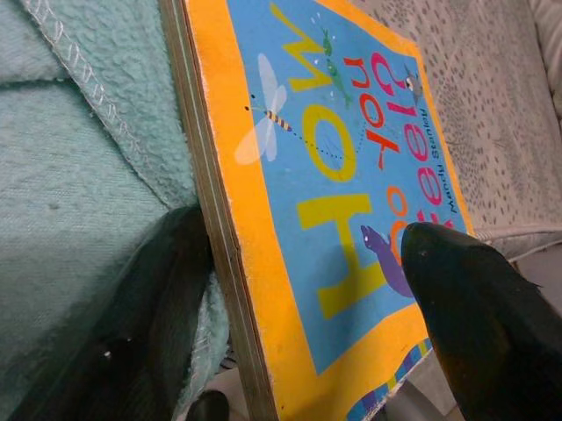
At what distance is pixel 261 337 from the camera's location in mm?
85

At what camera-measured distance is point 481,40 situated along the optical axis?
1.354ft

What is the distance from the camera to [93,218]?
0.084 meters

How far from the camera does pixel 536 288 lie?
0.209ft

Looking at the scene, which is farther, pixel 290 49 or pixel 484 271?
pixel 290 49

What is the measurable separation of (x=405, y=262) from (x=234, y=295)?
49mm

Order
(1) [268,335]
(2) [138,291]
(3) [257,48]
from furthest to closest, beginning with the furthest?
1. (3) [257,48]
2. (1) [268,335]
3. (2) [138,291]

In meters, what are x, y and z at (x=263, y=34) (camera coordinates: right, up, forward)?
(-0.007, 0.055, 0.113)

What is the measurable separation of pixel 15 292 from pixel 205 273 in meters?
0.040

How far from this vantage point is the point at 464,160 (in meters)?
0.294

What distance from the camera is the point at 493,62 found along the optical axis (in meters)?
0.434

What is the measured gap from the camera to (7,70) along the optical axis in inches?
2.83

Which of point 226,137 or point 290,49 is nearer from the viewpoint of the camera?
point 226,137

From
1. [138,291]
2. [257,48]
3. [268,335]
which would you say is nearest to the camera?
[138,291]

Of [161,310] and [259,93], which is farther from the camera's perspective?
[259,93]

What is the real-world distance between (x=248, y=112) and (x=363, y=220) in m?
0.059

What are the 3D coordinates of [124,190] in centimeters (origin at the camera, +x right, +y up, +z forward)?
(-4.0, 0.5, 9.0)

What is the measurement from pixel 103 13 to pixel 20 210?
0.047 m

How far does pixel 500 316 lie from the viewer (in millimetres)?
62

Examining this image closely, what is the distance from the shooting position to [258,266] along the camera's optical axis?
89 millimetres

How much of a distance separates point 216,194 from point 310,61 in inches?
2.75

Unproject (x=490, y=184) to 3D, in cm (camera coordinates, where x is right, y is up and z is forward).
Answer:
(19.2, 2.4, 33.4)

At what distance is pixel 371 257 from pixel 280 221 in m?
0.047
